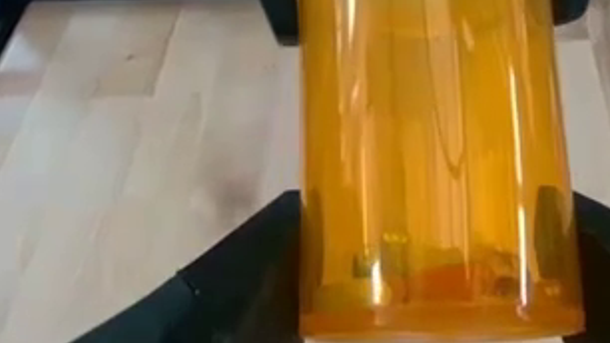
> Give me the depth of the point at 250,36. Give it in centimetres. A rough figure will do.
Somewhere near 52 cm.
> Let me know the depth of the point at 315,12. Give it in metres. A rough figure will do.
Looks like 0.10 m.
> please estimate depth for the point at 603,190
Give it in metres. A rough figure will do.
Close to 0.39 m.
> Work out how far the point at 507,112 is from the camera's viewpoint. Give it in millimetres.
Depth: 86 mm.
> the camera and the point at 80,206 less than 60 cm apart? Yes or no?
Yes.
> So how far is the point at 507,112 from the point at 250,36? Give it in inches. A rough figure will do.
18 in
